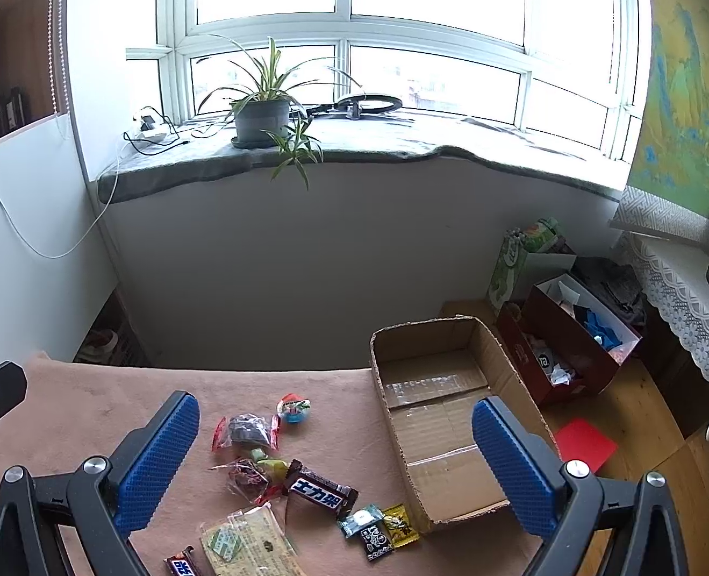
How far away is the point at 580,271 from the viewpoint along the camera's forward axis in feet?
2.702

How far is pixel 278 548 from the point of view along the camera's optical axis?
23.1cm

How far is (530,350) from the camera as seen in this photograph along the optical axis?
2.363 feet

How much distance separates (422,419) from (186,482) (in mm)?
299

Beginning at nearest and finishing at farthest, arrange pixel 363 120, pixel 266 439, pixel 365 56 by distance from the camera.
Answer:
pixel 266 439
pixel 363 120
pixel 365 56

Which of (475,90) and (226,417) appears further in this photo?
(475,90)

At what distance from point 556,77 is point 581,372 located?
148.1 centimetres

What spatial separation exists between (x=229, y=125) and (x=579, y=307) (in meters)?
1.202

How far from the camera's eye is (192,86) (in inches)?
44.48

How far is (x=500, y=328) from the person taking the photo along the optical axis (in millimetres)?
867

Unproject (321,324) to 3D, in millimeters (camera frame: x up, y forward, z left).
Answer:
(-106, 977, 98)

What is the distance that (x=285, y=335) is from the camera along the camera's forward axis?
0.987 meters

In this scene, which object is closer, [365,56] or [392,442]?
[392,442]

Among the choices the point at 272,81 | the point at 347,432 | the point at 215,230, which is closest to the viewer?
the point at 347,432

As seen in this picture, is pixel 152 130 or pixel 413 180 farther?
pixel 152 130

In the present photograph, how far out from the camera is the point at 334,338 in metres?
1.019

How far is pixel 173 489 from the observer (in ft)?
0.941

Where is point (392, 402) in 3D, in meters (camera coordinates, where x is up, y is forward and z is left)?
(-0.146, 0.407, -0.050)

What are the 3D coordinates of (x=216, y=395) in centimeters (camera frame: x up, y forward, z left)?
(-14.4, 40.1, 18.5)

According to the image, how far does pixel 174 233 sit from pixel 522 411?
81.2 centimetres

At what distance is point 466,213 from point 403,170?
0.207 meters

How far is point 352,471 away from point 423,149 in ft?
2.236

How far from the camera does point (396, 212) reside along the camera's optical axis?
0.783 metres
